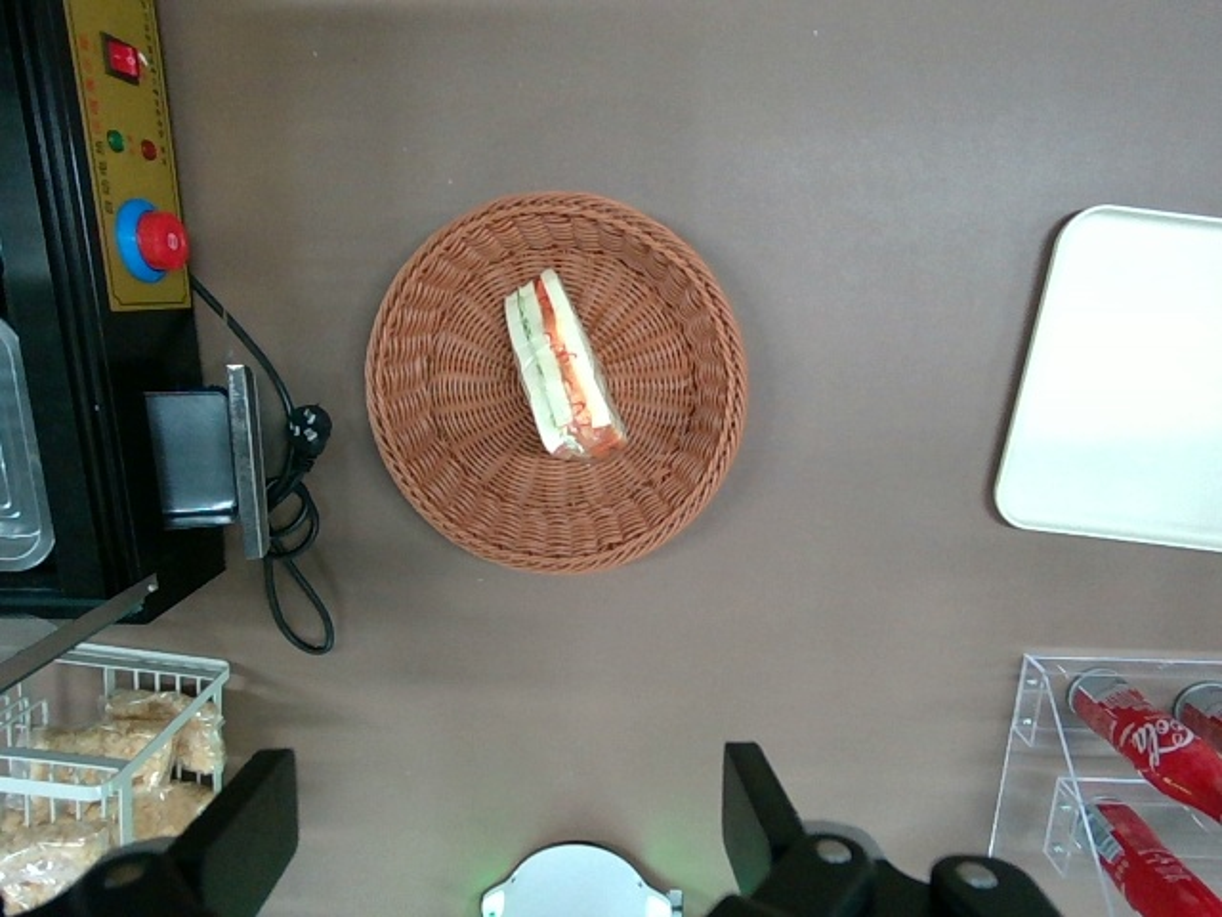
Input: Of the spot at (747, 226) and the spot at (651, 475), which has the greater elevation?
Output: the spot at (651, 475)
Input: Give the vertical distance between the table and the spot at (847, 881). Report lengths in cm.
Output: 53.5 cm
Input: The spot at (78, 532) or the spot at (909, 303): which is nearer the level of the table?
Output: the spot at (909, 303)
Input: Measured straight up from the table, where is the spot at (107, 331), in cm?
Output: 11.6 cm
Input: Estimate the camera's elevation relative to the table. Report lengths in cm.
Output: 61.8 cm
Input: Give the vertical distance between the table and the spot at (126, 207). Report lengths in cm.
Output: 9.1 cm
